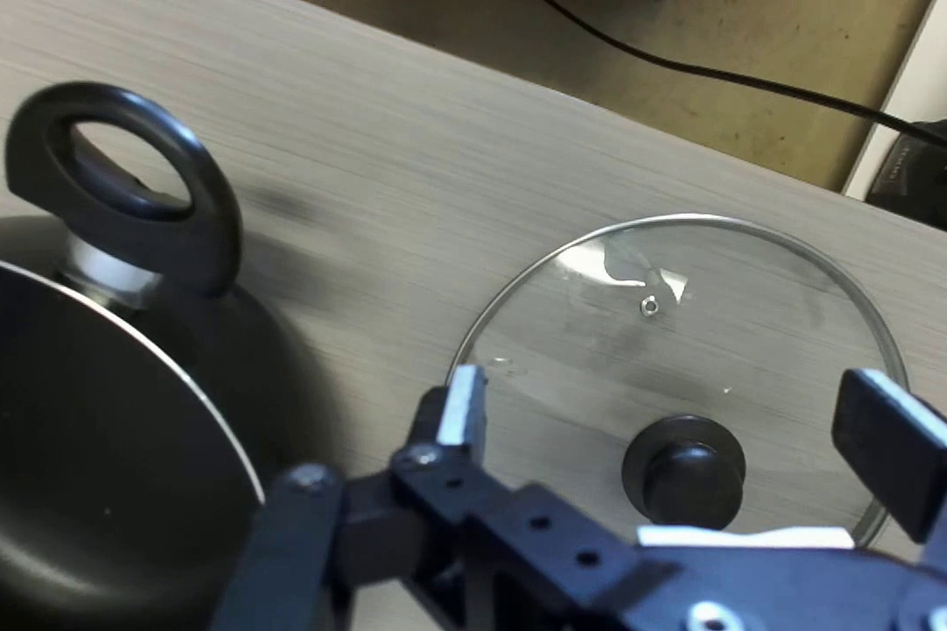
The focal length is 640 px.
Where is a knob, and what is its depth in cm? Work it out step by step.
Location: (689, 478)
Endpoints: (622, 465), (744, 476)
Size in the image = √((744 − 622)² + (476 − 465)²) = 122 px
True size ≈ 6.3 cm
Depth = focal length × true size / size in the image = 640 × 6.3 / 122 = 33.0 cm
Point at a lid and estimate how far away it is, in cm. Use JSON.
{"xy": [580, 343], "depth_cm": 33.5}
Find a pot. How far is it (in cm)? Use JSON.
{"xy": [107, 394], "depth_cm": 33.7}
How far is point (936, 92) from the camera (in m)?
0.926
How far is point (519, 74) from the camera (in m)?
1.091
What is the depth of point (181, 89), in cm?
31.0
